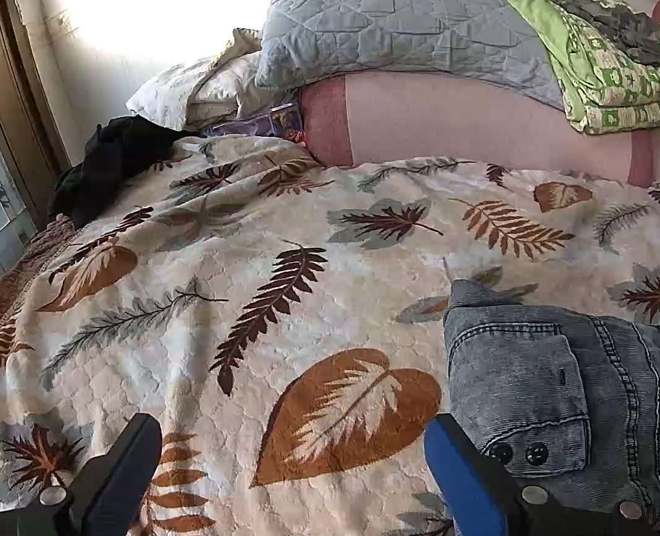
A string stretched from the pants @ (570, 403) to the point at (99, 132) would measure 91.2 cm.
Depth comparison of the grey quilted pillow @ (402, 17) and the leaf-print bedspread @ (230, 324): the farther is the grey quilted pillow.
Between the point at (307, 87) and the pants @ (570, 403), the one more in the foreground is the pants @ (570, 403).
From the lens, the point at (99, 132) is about 69.0 cm away.
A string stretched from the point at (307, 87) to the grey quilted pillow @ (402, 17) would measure 24.7 cm.
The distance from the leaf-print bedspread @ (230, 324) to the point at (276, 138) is 48.0 cm.
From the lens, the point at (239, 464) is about 23.9 cm away.
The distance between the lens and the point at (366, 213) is 53.3 cm.
